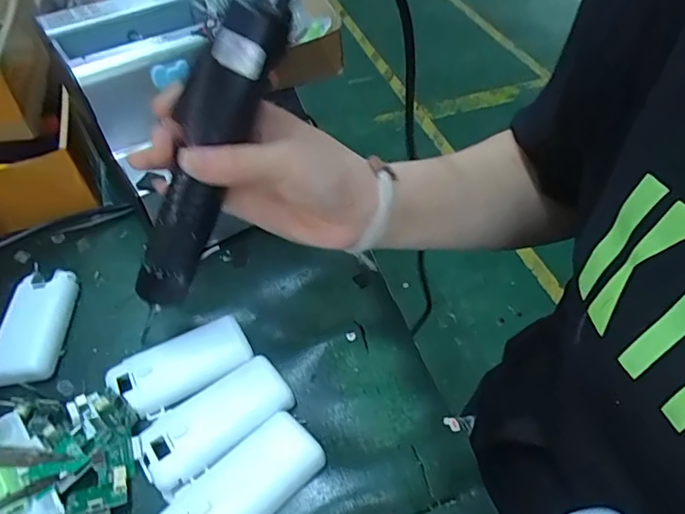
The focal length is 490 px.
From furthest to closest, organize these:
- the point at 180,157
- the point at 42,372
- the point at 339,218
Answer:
1. the point at 42,372
2. the point at 339,218
3. the point at 180,157

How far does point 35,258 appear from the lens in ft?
1.355

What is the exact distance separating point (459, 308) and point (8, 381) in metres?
1.042

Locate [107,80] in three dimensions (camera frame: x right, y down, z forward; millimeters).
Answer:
(-162, -122, 341)

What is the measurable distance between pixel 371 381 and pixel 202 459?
11.6 centimetres

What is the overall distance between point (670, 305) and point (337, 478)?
7.75 inches

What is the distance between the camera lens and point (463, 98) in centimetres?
196.1

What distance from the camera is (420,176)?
334mm

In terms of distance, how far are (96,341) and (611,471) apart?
338 mm

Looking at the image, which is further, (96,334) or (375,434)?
(96,334)

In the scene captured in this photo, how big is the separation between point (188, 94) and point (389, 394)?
0.735 ft

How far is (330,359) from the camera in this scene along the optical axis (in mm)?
343

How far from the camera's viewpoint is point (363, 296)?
378 mm

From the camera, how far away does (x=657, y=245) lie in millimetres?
204

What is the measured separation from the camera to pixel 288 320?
1.230ft

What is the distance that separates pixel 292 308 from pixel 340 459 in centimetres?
12.6

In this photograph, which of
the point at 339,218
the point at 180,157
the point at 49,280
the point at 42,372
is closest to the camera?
the point at 180,157

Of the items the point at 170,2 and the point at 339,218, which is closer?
the point at 339,218

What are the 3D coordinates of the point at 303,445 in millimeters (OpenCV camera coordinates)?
(-23, 111, 287)

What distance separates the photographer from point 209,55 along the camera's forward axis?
0.261 m

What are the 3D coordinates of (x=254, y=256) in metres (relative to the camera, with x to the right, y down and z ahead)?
(-0.074, -0.001, 0.412)

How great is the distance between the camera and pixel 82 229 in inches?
16.89
